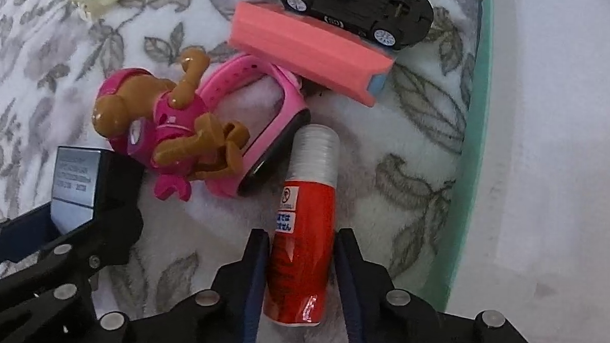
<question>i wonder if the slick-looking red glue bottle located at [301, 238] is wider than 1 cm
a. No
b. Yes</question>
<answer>b.</answer>
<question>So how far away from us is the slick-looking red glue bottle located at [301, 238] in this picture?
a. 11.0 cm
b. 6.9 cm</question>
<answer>a.</answer>
